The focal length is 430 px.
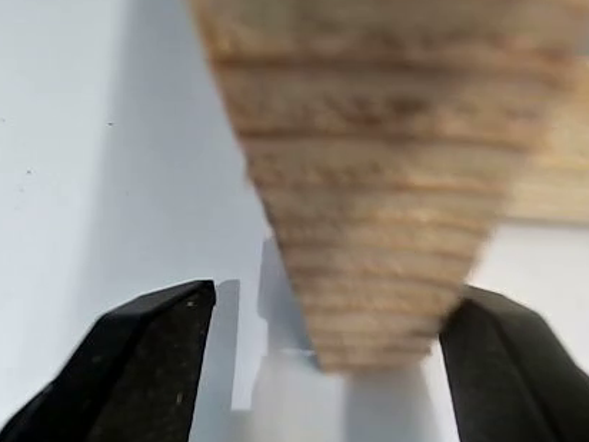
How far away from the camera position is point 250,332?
112 millimetres

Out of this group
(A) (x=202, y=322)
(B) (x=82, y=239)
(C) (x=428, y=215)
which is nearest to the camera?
(C) (x=428, y=215)

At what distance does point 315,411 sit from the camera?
3.94 inches

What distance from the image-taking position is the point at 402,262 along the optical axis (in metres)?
0.067

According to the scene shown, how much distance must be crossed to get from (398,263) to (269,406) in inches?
2.21

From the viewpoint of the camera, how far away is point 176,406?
3.15 inches

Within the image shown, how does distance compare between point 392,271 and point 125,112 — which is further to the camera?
point 125,112

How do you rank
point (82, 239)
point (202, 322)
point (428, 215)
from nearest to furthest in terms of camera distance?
point (428, 215), point (202, 322), point (82, 239)

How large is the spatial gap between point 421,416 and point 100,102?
0.135 metres

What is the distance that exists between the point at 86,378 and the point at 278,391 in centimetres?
5.2

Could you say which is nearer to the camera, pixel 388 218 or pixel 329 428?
pixel 388 218

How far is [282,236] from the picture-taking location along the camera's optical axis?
0.063 meters

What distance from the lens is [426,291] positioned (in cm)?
7.2

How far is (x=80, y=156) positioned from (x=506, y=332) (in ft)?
0.417

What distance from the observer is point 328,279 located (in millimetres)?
71

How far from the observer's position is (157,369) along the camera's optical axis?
73 millimetres

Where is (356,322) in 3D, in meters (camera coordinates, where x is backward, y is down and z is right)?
(-0.082, 0.020, 0.012)

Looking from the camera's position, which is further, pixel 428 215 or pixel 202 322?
pixel 202 322

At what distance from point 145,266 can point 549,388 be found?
0.099 meters

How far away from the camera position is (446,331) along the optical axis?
84 mm

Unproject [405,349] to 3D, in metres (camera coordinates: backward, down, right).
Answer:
(-0.091, 0.028, 0.024)

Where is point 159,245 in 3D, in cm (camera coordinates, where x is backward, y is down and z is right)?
(-12.3, 0.7, -3.7)

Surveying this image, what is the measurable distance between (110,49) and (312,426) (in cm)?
14.1
